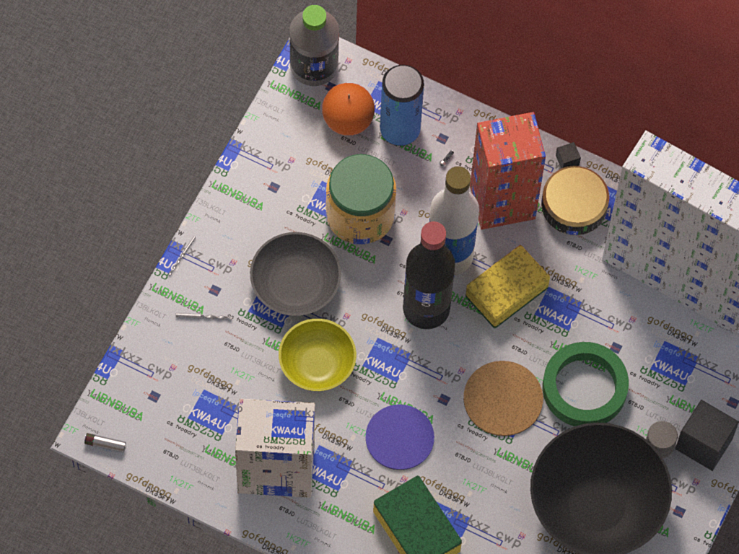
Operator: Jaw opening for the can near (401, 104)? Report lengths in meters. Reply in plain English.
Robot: About 0.05 m.
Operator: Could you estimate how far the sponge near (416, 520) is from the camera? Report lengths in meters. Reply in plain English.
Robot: Roughly 3.83 m from the viewpoint.
